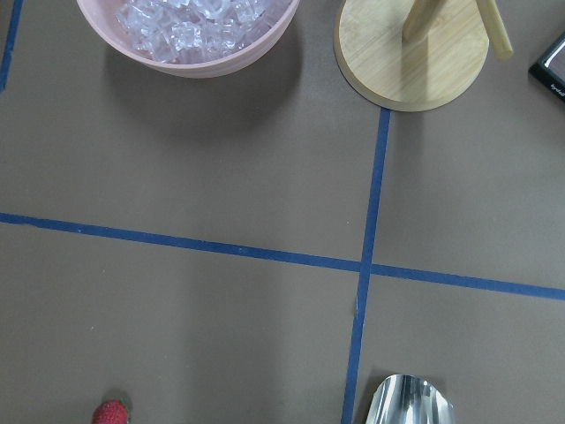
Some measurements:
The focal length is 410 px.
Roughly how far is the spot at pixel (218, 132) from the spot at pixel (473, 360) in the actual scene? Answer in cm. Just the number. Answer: 33.2
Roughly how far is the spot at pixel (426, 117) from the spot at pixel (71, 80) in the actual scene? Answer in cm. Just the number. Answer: 36.8
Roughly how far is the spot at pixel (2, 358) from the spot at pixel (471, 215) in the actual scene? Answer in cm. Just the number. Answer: 48.8
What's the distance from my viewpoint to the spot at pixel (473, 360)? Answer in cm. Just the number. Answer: 38.6
